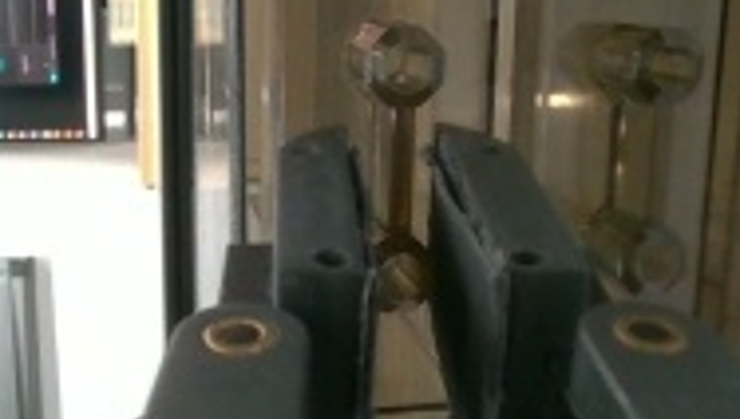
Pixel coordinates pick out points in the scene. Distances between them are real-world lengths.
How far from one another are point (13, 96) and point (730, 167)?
1793mm

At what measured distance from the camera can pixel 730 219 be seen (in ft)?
0.367

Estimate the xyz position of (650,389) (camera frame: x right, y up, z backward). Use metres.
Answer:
(0.021, -0.013, -0.068)

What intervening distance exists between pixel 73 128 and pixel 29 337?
21.92 inches

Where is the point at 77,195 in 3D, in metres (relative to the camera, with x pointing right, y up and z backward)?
(-0.461, 0.022, -1.319)

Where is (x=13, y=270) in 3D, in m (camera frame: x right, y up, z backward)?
(-0.562, -0.097, -1.322)

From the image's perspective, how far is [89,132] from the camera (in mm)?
1760

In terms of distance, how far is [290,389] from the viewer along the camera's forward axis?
0.216 feet

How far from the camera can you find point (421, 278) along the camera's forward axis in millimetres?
101

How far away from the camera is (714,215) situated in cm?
10.9

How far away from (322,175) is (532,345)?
29mm

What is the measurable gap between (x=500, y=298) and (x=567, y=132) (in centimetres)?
3.1

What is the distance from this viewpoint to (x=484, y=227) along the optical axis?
3.30 inches

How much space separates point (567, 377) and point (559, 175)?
0.030 meters

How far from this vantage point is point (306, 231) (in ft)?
0.277

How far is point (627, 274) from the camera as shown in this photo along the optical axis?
0.102 metres

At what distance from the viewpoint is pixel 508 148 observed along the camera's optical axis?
97mm
